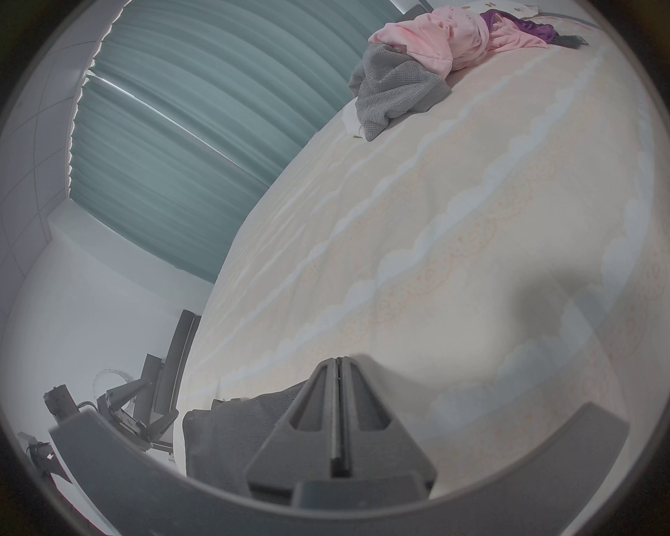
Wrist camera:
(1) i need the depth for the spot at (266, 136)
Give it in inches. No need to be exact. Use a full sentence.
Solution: From where the picture was taken, the spot at (266, 136) is about 44 in away.
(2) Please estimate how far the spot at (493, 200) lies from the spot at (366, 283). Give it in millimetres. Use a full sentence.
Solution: The direct distance between the spot at (493, 200) and the spot at (366, 283) works out to 86 mm.
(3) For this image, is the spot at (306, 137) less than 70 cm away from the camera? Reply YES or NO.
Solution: NO
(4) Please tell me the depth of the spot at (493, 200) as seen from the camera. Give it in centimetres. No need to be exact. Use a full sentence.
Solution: Seen from the camera, the spot at (493, 200) lies at a depth of 7 cm.
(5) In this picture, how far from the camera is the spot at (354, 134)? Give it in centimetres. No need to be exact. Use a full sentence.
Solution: The spot at (354, 134) sits 27 cm from the camera.
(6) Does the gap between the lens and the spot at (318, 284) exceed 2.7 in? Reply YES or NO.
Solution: YES
